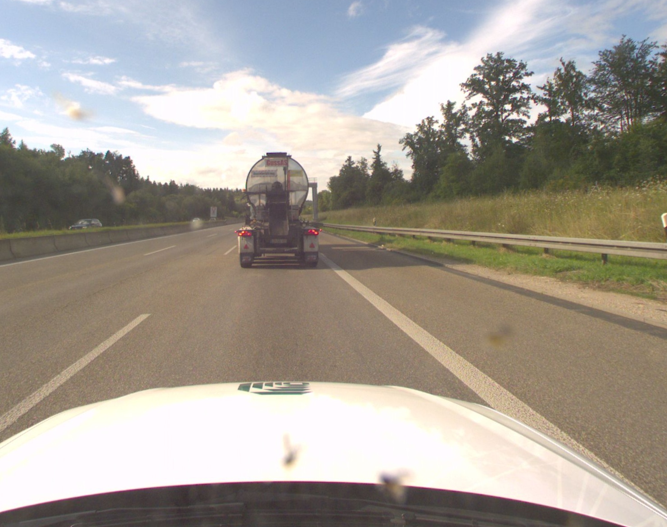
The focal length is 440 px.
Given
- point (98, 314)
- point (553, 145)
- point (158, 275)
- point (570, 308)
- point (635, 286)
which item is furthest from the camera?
point (553, 145)

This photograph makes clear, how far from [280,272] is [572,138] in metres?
71.4

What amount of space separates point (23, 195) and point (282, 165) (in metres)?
50.3

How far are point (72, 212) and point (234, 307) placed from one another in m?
69.9

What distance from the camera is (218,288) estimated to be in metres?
9.39

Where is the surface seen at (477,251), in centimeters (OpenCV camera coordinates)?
(465, -48, 1561)

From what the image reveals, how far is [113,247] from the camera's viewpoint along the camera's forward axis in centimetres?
2255

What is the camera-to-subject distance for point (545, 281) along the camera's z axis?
10.5 meters

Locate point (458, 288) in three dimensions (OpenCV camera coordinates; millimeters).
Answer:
(2487, 461, 9639)

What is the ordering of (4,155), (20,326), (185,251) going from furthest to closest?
(4,155) → (185,251) → (20,326)

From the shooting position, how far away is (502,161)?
71.3 meters

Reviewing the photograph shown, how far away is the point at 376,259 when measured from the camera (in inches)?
623

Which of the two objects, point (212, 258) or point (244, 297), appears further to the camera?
point (212, 258)

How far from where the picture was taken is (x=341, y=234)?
1393 inches

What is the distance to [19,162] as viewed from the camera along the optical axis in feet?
158

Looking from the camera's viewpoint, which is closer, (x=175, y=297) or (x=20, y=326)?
(x=20, y=326)

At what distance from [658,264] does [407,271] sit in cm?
536

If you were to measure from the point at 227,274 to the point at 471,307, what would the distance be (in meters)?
6.42

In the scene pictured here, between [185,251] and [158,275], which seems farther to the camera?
[185,251]

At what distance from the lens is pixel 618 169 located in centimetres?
4679

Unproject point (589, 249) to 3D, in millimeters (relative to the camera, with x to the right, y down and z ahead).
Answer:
(5763, -394, 11122)

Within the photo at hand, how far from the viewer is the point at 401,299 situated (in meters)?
8.43

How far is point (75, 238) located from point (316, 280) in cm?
1709
